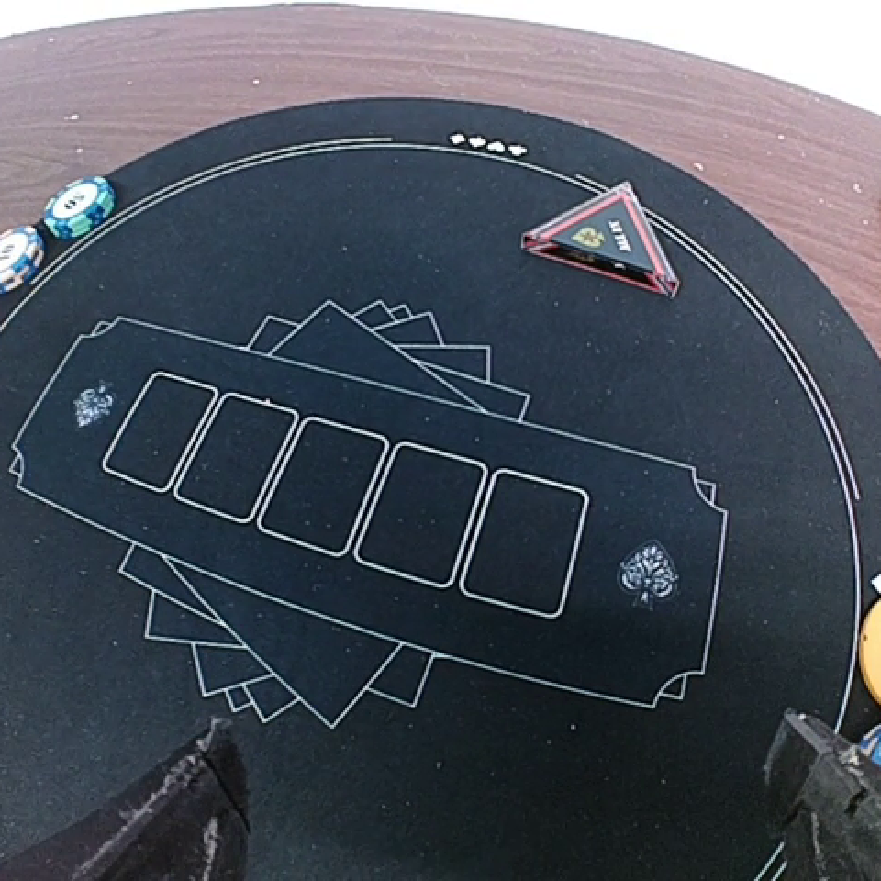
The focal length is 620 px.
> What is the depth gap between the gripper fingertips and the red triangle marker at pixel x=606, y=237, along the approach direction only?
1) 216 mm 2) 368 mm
1)
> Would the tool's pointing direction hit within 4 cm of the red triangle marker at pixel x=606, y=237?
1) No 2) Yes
1)
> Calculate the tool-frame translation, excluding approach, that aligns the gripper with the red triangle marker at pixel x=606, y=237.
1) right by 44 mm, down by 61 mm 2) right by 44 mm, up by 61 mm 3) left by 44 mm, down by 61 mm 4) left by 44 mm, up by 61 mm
2)
